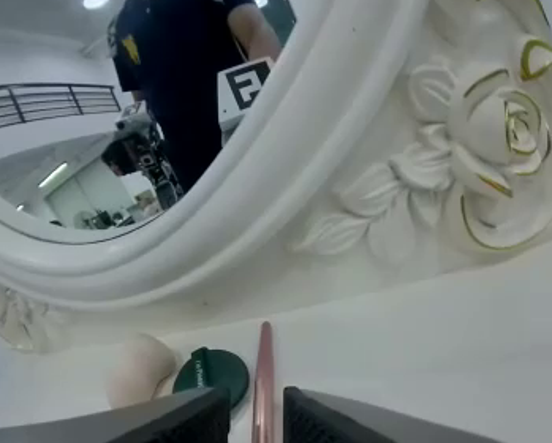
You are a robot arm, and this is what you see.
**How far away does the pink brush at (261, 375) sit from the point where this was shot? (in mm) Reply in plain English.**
It's about 123 mm away.

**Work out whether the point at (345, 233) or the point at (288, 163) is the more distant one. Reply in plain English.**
The point at (345, 233), I'd say.

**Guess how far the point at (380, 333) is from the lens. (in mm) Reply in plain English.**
133 mm, roughly.

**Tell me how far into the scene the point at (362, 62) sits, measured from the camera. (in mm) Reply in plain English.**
It's roughly 98 mm from the lens.

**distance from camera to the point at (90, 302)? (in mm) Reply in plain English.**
Depth: 152 mm.

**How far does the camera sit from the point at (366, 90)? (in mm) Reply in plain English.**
102 mm, roughly.

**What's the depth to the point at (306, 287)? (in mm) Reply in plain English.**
It's 162 mm away.

